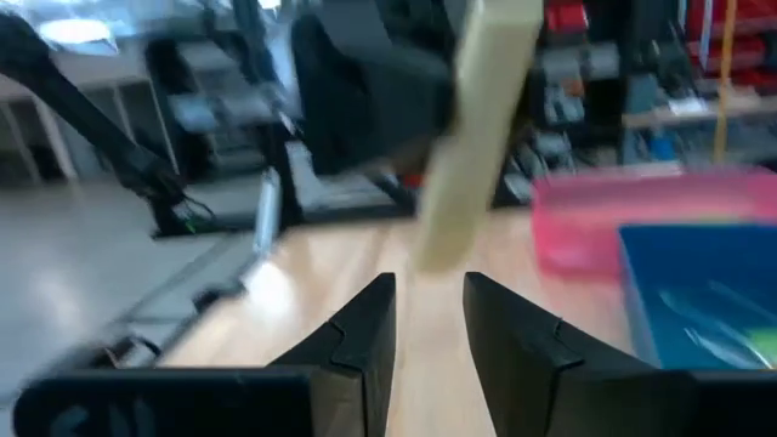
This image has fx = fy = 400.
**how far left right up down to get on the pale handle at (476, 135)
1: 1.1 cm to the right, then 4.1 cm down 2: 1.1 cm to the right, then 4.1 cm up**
2

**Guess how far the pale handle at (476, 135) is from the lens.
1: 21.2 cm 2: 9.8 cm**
2

